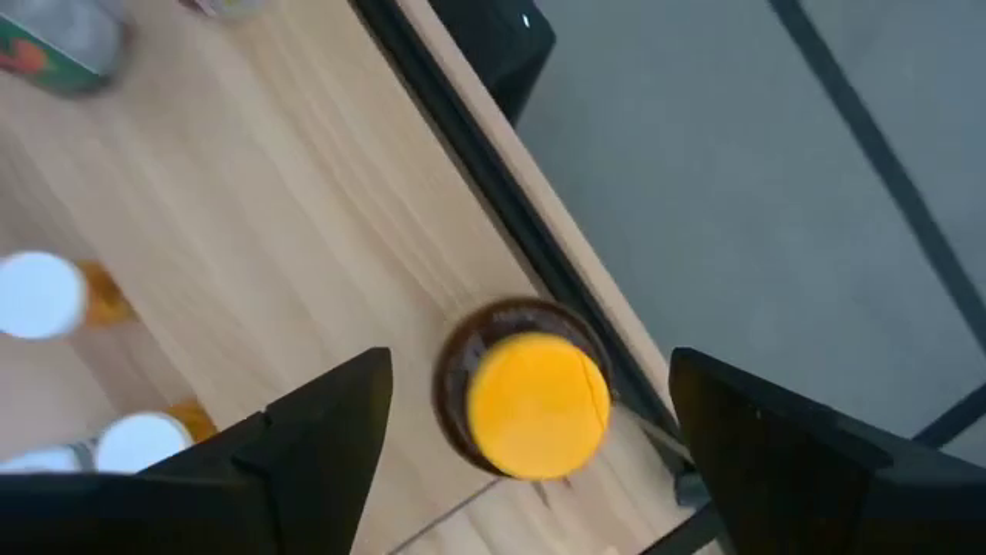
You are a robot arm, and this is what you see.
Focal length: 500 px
For the fingers to line up with the white cap at <42, 282>, the hand should shift 25 cm left.
From the hand camera's perspective, the yellow cap at <539, 393> is offset from the gripper centerline by 4 cm down.
The fingertips would come level with the yellow cap at <539, 393> after a forward move of 5 cm.
